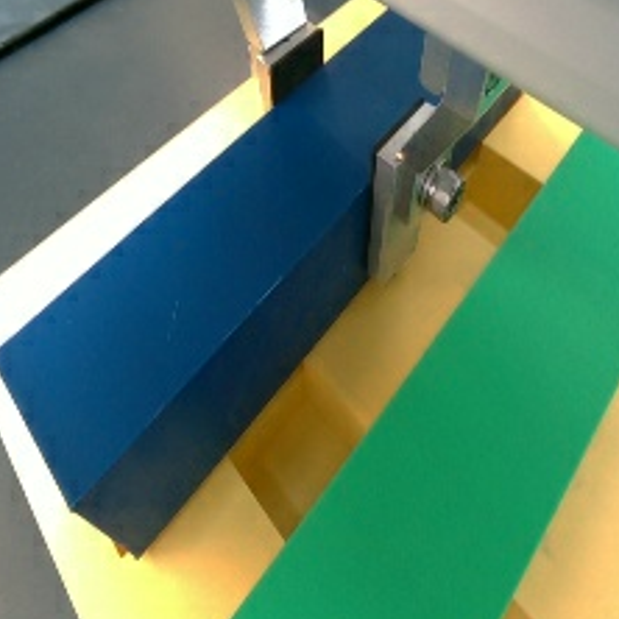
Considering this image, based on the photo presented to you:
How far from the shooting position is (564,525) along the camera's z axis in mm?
112

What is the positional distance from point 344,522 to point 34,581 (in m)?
0.141

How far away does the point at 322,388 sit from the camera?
0.142 meters

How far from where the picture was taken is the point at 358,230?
0.134 meters

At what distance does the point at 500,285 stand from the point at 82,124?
0.901 feet

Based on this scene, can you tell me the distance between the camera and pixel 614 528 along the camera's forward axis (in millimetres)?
111

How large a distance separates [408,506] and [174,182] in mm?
133

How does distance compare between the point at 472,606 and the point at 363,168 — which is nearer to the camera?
the point at 472,606

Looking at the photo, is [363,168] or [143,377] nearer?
[143,377]

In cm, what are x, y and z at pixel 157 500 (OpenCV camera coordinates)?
(-4.0, 3.7, 11.4)

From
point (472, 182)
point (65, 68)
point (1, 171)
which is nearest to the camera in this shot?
point (472, 182)

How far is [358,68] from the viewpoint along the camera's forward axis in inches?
5.93

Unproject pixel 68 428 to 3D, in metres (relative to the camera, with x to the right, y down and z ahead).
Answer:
(-0.053, 0.020, 0.096)

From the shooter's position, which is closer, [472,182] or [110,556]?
[110,556]

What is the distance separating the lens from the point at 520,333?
106 mm

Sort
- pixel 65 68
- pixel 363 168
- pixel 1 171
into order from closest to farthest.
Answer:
1. pixel 363 168
2. pixel 1 171
3. pixel 65 68

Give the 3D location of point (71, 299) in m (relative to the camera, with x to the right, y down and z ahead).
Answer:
(-0.061, -0.002, 0.111)

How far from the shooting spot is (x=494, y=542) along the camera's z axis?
0.085 meters

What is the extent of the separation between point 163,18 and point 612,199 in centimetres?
32.4

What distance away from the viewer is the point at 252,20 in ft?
0.443

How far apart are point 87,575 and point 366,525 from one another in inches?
3.02

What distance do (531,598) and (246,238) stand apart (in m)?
0.099

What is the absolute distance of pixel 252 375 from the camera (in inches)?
4.89
